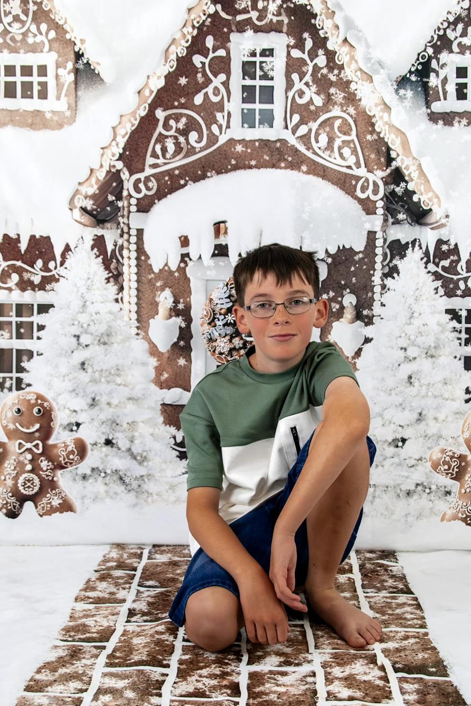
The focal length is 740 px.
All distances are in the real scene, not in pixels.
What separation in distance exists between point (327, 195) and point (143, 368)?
2.77 ft

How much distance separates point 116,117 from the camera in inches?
95.0

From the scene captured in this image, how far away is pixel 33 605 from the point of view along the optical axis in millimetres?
2000

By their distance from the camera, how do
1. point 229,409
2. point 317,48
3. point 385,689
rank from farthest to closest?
point 317,48, point 229,409, point 385,689

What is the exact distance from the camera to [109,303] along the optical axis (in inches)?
97.8

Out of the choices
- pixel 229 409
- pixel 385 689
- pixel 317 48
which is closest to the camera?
pixel 385 689

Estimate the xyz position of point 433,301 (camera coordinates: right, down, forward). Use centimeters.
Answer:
(66, -17, 245)

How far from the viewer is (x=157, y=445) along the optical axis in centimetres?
253

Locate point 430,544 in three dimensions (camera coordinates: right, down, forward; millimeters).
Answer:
(655, 644, 2488)

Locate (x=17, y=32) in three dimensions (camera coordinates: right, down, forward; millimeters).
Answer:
(-719, -1057, 2421)

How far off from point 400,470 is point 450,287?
2.09 feet

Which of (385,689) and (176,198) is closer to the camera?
(385,689)

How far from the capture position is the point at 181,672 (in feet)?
5.28

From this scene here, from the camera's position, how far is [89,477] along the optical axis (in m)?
2.54

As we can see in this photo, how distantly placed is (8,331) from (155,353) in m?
0.50

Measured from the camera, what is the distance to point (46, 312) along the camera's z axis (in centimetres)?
249

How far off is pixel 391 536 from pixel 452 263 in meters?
0.94

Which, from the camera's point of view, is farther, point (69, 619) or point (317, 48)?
point (317, 48)

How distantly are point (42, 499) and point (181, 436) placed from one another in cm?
52

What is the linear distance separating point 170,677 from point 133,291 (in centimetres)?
129

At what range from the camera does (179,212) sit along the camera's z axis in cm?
246

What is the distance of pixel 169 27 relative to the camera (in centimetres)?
237

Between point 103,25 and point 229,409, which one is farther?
point 103,25
